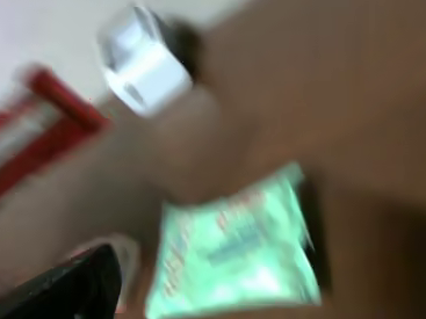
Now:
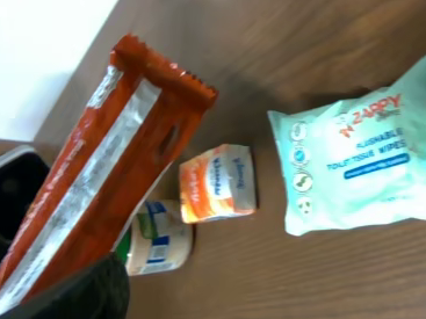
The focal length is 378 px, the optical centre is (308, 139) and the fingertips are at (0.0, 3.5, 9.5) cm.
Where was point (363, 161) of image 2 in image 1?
[227, 247]
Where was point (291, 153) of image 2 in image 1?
[172, 238]
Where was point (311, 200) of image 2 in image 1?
[177, 281]
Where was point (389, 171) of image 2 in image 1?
[244, 254]
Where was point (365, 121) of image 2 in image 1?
[236, 214]
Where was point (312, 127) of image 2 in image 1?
[195, 216]
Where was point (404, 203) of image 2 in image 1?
[248, 281]
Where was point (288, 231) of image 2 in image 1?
[146, 315]
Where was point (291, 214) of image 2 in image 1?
[156, 294]
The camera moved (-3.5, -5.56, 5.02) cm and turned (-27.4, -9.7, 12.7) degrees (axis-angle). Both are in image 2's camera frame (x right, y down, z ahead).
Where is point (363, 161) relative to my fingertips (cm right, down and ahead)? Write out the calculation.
Same point in image 1: (227, 247)
Lens distortion: small
Corrected for the turn = (227, 247) rotated by (27.4, 9.7, -12.7) degrees = (299, 71)
Disparity in y = 71 - 161 = -90 px
Pixels from centre = 71 - 139 = -68 px
Depth = (focal length · move down - pixels from centre · move ahead) / disparity = (378 · (-5.56) - (-68) · 5.02) / (-90) = (-2101.68 - (-341.36)) / (-90) = -1760.32 / (-90) = 19.6 cm
Right of the camera = (x - centre x) · depth / focal length = (363 - 308) · 19.6 / 378 = 2.9 cm
Down from the camera = (y - centre y) · depth / focal length = (161 - 139) · 19.6 / 378 = 1.1 cm
Offset = (right, down, depth) - fingertips = (2.9, 1.1, 19.6) - (0.0, 3.5, 9.5) = (2.9, -2.4, 10.1) cm
Between the fingers? no
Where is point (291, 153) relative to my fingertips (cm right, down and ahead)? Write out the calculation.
Same point in image 1: (172, 238)
Lens distortion: small
Corrected for the turn = (172, 238) rotated by (27.4, 9.7, -12.7) degrees = (247, 74)
Disparity in y = 74 - 153 = -79 px
Pixels from centre = 74 - 139 = -65 px
Depth = (focal length · move down - pixels from centre · move ahead) / disparity = (378 · (-5.56) - (-65) · 5.02) / (-79) = (-2101.68 - (-326.3)) / (-79) = -1775.38 / (-79) = 22.5 cm
Right of the camera = (x - centre x) · depth / focal length = (291 - 308) · 22.5 / 378 = -1.0 cm
Down from the camera = (y - centre y) · depth / focal length = (153 - 139) · 22.5 / 378 = 0.8 cm
Offset = (right, down, depth) - fingertips = (-1.0, 0.8, 22.5) - (0.0, 3.5, 9.5) = (-1.0, -2.7, 13.0) cm
Between the fingers? no
